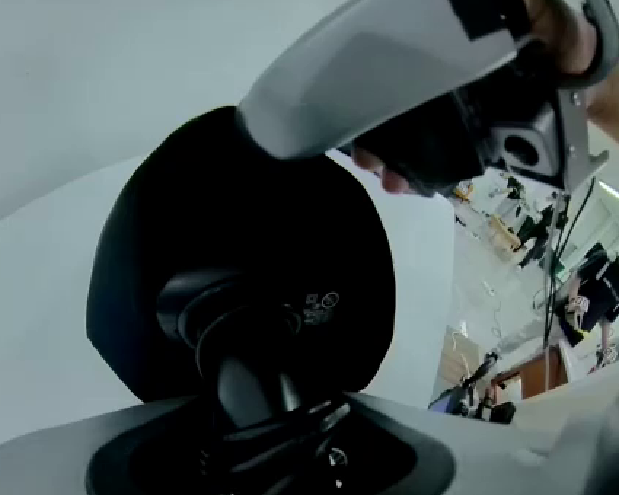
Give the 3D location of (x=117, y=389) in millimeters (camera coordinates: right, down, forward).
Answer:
(-143, 102, 105)

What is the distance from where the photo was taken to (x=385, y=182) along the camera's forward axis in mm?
108

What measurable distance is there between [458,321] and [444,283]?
192.6 cm

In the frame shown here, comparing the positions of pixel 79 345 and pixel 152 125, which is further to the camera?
pixel 152 125

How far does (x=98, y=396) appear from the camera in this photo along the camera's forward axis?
0.094 meters

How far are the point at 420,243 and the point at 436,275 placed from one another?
2.93 inches

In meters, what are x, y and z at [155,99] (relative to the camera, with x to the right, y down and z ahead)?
(-0.347, -0.373, 0.412)

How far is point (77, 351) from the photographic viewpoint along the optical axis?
109 millimetres

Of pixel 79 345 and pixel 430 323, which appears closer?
pixel 79 345

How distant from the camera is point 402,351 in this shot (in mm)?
209

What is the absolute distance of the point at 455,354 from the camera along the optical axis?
1.441m

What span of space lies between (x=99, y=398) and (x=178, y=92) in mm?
662

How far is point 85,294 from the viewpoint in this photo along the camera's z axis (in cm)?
14.6

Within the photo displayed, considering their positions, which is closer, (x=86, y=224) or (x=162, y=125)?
(x=86, y=224)

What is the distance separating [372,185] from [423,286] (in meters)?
0.286

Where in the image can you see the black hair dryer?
(252, 392)

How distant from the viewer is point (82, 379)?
96mm

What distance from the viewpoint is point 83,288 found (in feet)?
0.489
